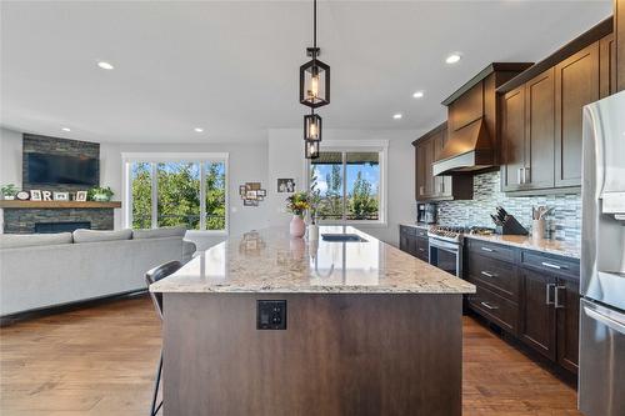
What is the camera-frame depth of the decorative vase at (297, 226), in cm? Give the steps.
Edge pixels: (296, 214), (296, 238)
Actual span across the view ≈ 20.4 cm
Span in pixels = 238 − 214 = 24 px
Focal length ≈ 320 px
Distance from the camera = focal length × actual span / span in pixels = 320 × 20.4 / 24 = 272.0 cm
